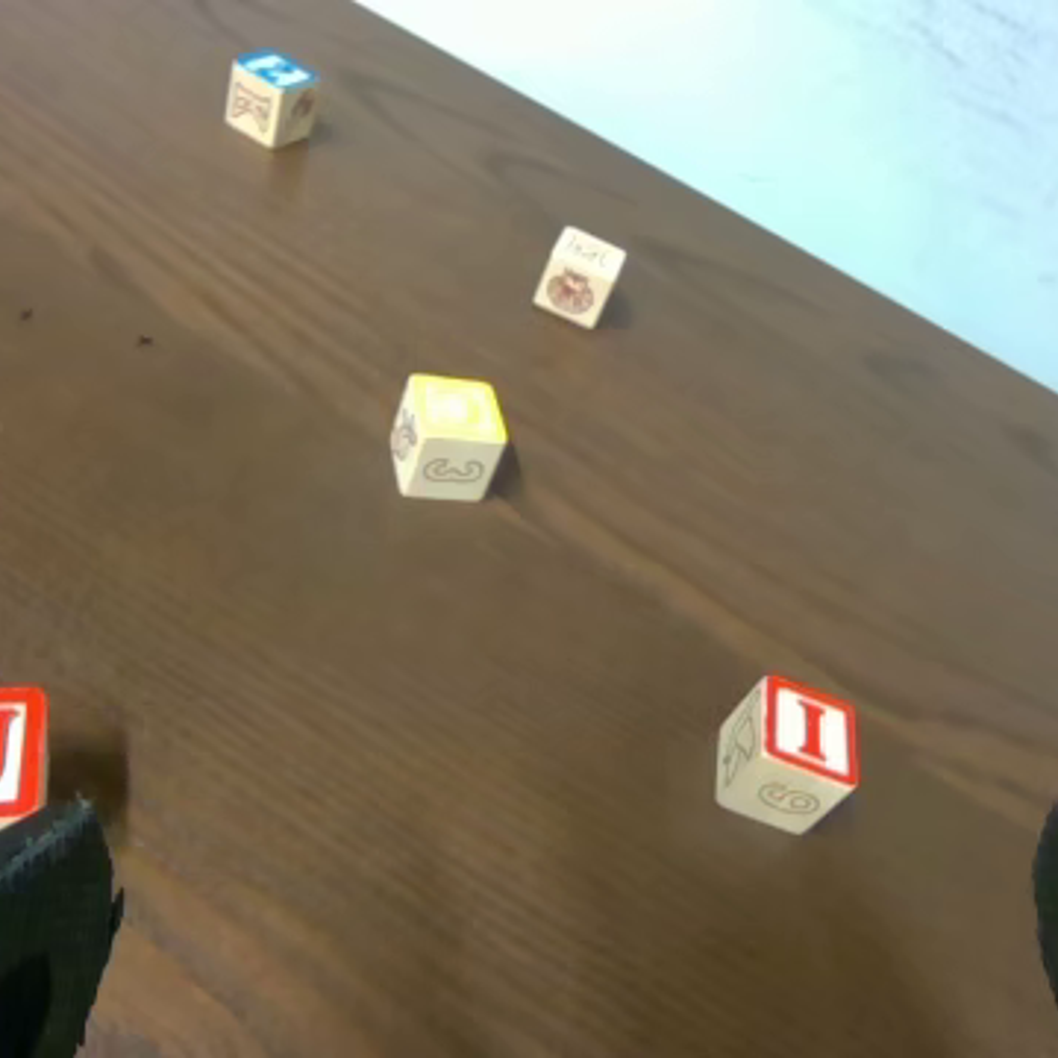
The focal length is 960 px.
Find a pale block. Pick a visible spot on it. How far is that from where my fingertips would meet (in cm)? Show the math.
Where the fingertips would meet: at (556, 875), depth ≈ 9.5 cm
Pale block: at (583, 263), depth ≈ 42.1 cm
Forward = object depth - fingertip depth = 42.1 - 9.5 = 32.6 cm
Right of the fingertips ≈ 1.1 cm
Down from the fingertips ≈ -15.0 cm
Straight-line distance = sqrt(forward^2 + right^2 + down^2) = sqrt(32.6^2 + 1.1^2 + (-15.0)^2) = 35.9 cm
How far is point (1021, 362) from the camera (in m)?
0.59
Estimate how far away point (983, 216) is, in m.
0.56
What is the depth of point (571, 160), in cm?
56.4
